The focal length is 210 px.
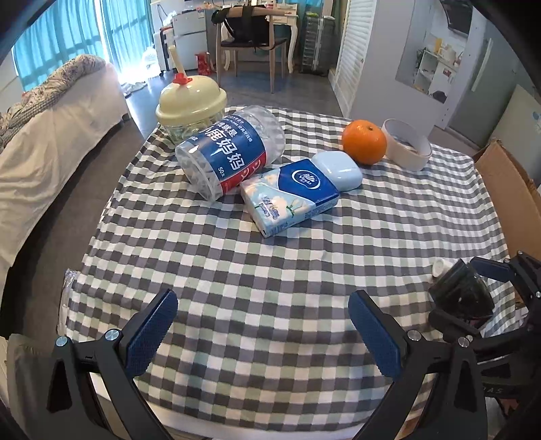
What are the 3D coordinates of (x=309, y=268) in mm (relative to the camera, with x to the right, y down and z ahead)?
(36, 28, 156)

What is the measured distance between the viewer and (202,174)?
0.487 ft

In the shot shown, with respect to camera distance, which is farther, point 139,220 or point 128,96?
point 128,96

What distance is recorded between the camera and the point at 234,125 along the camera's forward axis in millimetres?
155

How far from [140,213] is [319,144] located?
0.213 m

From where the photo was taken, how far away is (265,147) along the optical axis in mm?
169

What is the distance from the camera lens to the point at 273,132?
0.559ft

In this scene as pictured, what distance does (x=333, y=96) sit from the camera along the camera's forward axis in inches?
56.01

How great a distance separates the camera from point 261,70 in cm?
169.4

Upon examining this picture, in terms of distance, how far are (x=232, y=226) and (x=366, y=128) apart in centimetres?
18.1

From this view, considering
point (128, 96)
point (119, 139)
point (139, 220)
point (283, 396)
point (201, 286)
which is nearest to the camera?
point (283, 396)

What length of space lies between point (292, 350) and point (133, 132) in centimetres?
158.8

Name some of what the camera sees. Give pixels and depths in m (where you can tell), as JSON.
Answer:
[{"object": "blue label", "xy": [230, 156], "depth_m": 0.153}, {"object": "straw", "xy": [176, 60]}, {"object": "checked tablecloth", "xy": [254, 271], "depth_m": 0.155}, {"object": "chair", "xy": [250, 44]}, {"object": "pale blue case", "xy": [338, 169], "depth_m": 0.186}, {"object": "tissue pack", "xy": [291, 196], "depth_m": 0.163}]

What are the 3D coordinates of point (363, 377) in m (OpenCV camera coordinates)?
(0.072, 0.104, 0.109)

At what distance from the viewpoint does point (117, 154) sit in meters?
1.026

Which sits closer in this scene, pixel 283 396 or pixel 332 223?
pixel 283 396

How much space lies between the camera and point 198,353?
122 mm

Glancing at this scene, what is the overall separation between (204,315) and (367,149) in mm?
224
